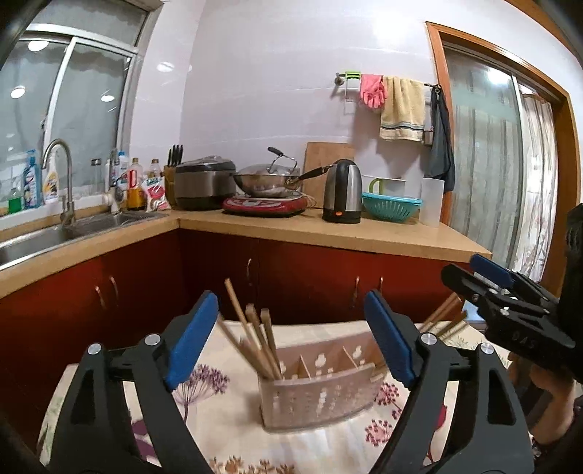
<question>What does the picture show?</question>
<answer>A kitchen with a wooden worktop and dark red cabinets, seen past a black gripper reaching over a flower-patterned table that holds a pale container of utensils.</answer>
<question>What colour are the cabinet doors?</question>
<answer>The cabinet doors are dark red.</answer>
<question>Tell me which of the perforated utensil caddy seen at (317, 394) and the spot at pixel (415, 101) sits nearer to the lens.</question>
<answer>the perforated utensil caddy seen at (317, 394)</answer>
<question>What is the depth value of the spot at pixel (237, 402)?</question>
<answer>28.8 cm</answer>
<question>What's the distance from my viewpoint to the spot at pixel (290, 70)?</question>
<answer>106.9 cm</answer>
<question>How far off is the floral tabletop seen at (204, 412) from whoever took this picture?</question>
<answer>25.4 cm</answer>
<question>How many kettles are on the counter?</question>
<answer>Just one.</answer>
